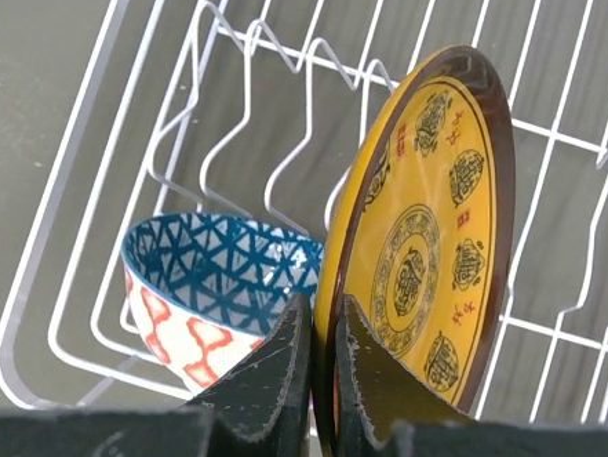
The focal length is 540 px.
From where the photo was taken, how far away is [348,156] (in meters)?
0.319

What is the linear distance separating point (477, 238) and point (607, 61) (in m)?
0.186

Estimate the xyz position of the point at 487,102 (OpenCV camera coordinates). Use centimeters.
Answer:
(6.9, -4.7, 19.9)

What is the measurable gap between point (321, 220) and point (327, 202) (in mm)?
11

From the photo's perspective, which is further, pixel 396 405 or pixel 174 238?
pixel 174 238

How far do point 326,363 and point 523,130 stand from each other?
0.901ft

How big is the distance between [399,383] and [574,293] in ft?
0.906

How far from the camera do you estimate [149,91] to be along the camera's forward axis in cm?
31.9

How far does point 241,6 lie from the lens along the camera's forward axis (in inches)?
12.69

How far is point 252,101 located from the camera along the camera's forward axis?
319 millimetres

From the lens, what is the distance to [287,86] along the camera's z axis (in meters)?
0.320

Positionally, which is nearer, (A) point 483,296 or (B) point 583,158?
(A) point 483,296

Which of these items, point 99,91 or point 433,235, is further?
point 99,91

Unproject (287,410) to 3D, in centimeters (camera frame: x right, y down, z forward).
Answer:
(-0.2, 2.5, 7.5)

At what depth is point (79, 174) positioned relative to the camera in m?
0.316

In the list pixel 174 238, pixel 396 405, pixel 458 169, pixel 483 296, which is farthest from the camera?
pixel 174 238

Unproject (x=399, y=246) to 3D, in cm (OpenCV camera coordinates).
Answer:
(3.3, 0.6, 18.7)

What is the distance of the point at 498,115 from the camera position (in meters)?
0.208

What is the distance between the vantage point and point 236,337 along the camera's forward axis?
18.1 centimetres

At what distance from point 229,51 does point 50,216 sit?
0.139 meters

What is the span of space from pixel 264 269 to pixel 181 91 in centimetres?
11.8

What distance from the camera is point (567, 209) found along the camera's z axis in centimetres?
32.0

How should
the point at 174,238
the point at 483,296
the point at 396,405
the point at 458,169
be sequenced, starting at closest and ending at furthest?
the point at 396,405, the point at 458,169, the point at 483,296, the point at 174,238
